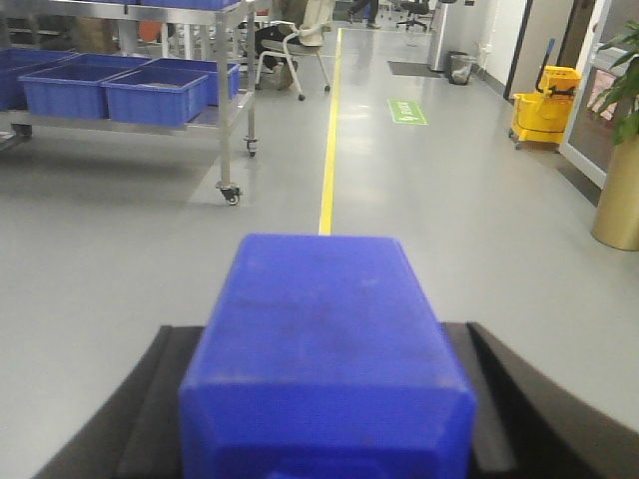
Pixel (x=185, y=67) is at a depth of 2.57 metres.
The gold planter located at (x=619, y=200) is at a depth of 2.14 metres.
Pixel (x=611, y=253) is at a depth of 2.17 metres.
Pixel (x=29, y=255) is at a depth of 1.93 metres.
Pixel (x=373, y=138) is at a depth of 3.46 metres.
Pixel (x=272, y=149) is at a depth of 3.16 metres.
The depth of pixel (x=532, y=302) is 1.83 metres.
